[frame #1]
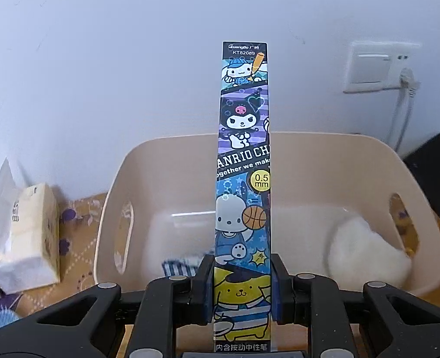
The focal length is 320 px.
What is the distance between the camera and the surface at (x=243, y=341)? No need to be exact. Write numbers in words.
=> Eleven centimetres
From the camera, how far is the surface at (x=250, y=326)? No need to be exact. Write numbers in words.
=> Eleven centimetres
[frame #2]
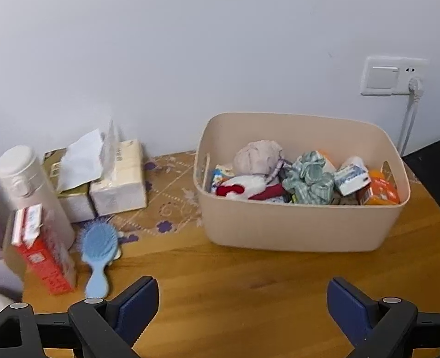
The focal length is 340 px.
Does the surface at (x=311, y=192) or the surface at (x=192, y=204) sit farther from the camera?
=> The surface at (x=192, y=204)
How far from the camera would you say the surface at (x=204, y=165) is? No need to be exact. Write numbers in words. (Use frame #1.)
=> Thirty-six centimetres
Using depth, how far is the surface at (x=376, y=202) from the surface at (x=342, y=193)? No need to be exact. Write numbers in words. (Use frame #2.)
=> Five centimetres
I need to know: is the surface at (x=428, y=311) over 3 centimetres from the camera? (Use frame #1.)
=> Yes
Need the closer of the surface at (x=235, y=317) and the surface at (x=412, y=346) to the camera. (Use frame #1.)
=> The surface at (x=412, y=346)
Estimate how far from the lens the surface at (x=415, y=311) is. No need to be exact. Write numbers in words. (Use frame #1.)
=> Seven centimetres
